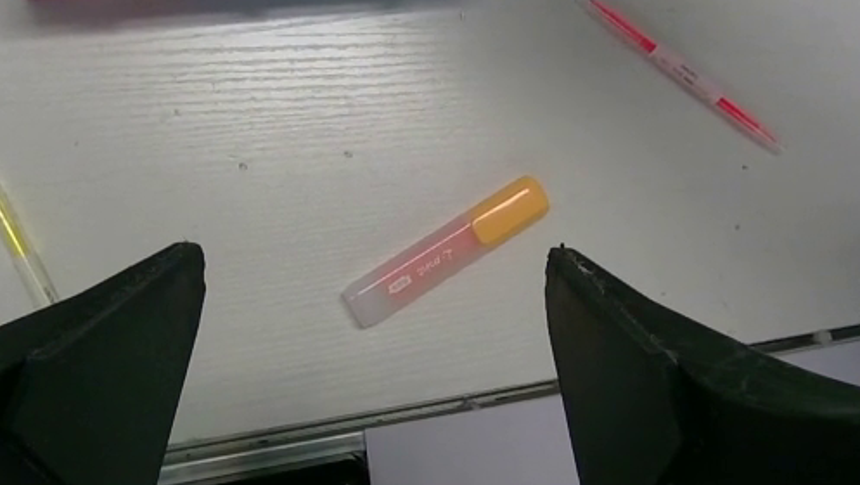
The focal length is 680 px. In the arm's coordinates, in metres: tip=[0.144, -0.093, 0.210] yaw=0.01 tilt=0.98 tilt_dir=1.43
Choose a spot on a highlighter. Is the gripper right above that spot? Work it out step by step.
Highlighter: at (487, 226)
Where the gripper would land: (305, 250)
Offset right in the image ~ 0.091 m
Offset up in the image ~ 0.012 m
Image right, in the arm's axes = (cos(yaw), sin(yaw)) = (cos(0.01), sin(0.01)) = (1.000, 0.010)
Image up, in the arm's axes = (-sin(yaw), cos(yaw)) = (-0.010, 1.000)
Move = offset right * image right + offset up * image up = 0.091 * (1.000, 0.010) + 0.012 * (-0.010, 1.000) = (0.091, 0.013) m
New position = tip + move = (0.144, -0.093) + (0.091, 0.013) = (0.235, -0.080) m
Distance to move = sqrt(0.091**2 + 0.013**2) = 0.092 m
Lined up (within 0.02 m)? 0.092 >= 0.02, so no
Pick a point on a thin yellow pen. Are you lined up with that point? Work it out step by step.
Thin yellow pen: at (6, 222)
Where the gripper would land: (305, 250)
Offset right in the image ~ -0.143 m
Offset up in the image ~ 0.013 m
Image right, in the arm's axes = (cos(yaw), sin(yaw)) = (cos(0.01), sin(0.01)) = (1.000, 0.010)
Image up, in the arm's axes = (-sin(yaw), cos(yaw)) = (-0.010, 1.000)
Move = offset right * image right + offset up * image up = -0.143 * (1.000, 0.010) + 0.013 * (-0.010, 1.000) = (-0.143, 0.012) m
New position = tip + move = (0.144, -0.093) + (-0.143, 0.012) = (0.001, -0.081) m
Distance to move = sqrt((-0.143)**2 + 0.012**2) = 0.144 m
Lined up (within 0.02 m)? 0.144 >= 0.02, so no
